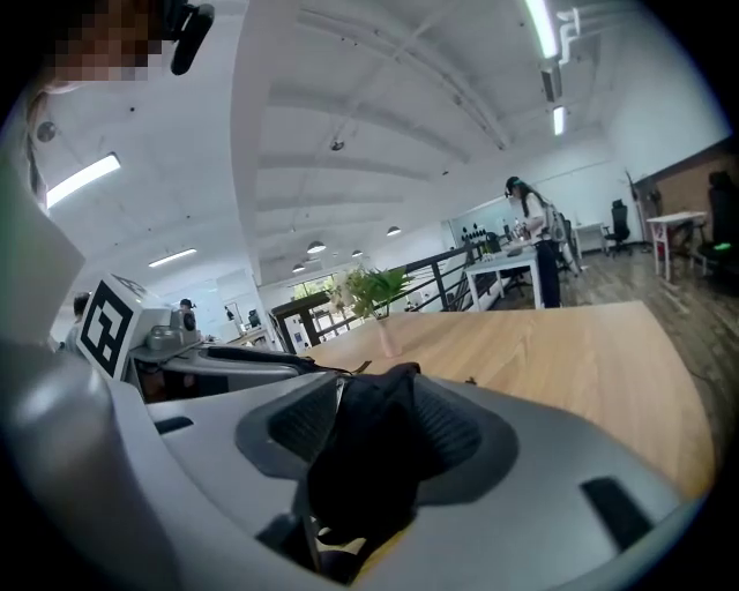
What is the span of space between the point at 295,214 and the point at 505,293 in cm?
518.4

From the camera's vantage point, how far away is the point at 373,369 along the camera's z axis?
49.0cm

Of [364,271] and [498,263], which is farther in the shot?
[498,263]

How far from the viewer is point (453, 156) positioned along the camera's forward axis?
374.3 centimetres

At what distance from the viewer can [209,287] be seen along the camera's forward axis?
377.0 cm

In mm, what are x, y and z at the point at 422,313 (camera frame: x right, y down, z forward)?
(258, 119, 871)

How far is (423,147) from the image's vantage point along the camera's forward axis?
129.09 inches

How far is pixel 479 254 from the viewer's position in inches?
102.51

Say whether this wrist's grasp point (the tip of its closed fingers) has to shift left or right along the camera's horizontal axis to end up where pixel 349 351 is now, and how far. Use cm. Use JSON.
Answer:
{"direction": "left", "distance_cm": 8.6}

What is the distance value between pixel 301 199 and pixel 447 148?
3926mm

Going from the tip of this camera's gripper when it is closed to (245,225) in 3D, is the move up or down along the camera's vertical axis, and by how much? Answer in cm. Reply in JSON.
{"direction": "up", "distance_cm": 90.5}

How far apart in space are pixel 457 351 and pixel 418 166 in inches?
206.04

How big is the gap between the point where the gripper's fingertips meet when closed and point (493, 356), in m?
0.40

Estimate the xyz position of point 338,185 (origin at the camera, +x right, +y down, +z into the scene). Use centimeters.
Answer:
(-86.6, -276.0, 413.0)

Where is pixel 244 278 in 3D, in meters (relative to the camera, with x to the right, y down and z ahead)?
(-3.723, -0.337, 4.417)

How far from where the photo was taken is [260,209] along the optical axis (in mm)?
3689

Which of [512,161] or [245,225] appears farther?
[512,161]

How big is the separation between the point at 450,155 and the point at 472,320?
16.678 ft

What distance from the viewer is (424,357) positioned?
0.47 meters

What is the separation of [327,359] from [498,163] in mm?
5919

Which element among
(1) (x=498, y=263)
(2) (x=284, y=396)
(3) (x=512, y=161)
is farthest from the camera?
(3) (x=512, y=161)

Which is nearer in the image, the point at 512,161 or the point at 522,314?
the point at 522,314

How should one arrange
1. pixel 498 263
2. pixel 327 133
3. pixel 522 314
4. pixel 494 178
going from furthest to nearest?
pixel 494 178 > pixel 327 133 > pixel 498 263 > pixel 522 314

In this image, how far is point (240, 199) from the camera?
4.535 ft

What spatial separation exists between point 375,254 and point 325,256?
68.16 inches

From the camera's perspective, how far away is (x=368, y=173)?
4.00 m

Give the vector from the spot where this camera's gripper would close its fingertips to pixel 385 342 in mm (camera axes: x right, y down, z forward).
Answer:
(48, 110, 424)
